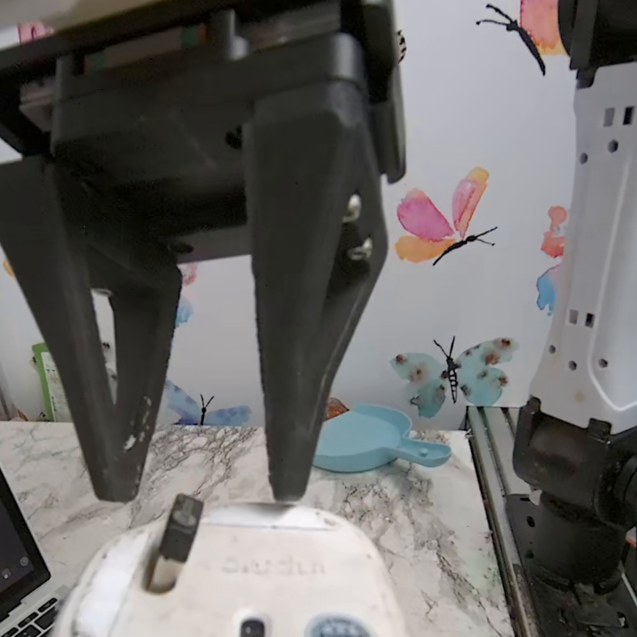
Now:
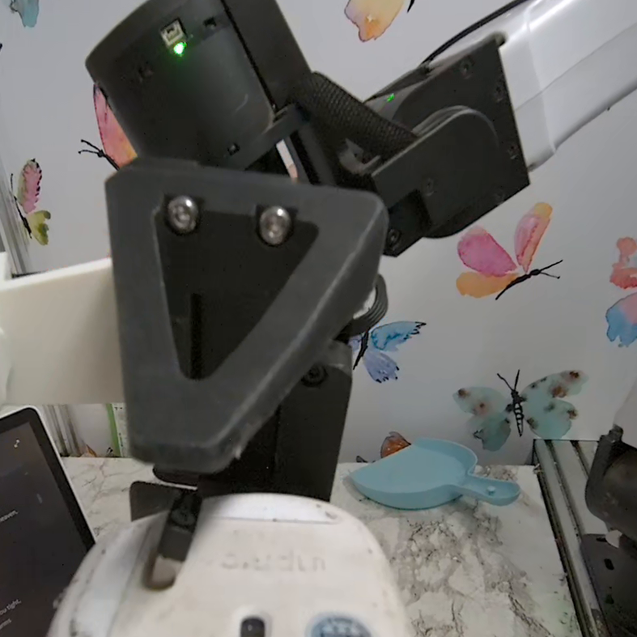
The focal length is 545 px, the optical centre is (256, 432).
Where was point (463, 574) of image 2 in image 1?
[394, 533]
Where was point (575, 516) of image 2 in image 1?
[501, 478]
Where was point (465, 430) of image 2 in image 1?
[401, 396]
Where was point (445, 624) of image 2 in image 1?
hidden
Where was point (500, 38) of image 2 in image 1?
moved
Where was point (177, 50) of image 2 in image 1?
moved
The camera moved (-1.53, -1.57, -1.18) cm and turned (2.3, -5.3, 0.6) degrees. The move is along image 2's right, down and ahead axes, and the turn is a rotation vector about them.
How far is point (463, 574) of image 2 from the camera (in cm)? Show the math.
Same point in image 1: (394, 533)
Lens distortion: small, but non-square pixels can throw off triangulation
Depth ≈ 52.1 cm
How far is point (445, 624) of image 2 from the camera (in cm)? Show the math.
Same point in image 1: hidden, so can't triangulate
Depth ≈ 47.1 cm
